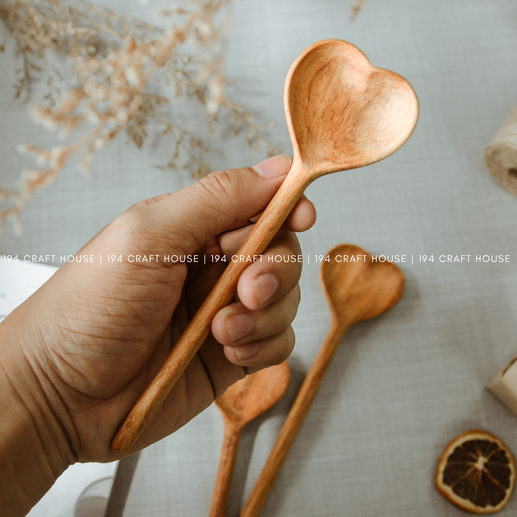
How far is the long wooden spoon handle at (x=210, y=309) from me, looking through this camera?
About 24.7 cm
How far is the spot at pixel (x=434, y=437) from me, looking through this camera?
About 33.5 cm
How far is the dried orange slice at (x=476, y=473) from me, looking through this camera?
About 31.8 cm
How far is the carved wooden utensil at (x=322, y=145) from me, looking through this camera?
About 25.2 cm
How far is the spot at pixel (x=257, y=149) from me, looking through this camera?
About 35.9 cm
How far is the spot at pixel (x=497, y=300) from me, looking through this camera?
About 35.2 cm
